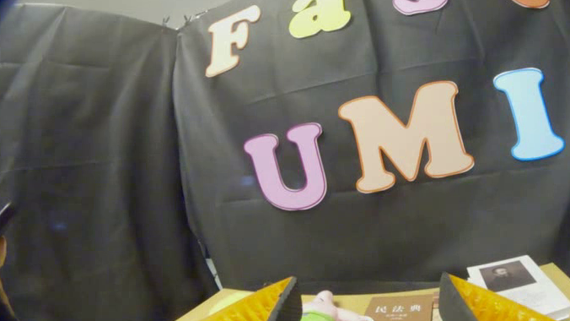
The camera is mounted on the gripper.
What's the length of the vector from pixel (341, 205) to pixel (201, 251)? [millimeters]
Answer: Approximately 742mm
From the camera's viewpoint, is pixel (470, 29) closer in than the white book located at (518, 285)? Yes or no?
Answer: No
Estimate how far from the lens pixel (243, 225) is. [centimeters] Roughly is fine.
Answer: Approximately 112cm
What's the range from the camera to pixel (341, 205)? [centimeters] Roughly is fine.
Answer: Approximately 92cm
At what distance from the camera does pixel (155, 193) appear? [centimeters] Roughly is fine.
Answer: Approximately 111cm
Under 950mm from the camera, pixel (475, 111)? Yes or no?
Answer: Yes
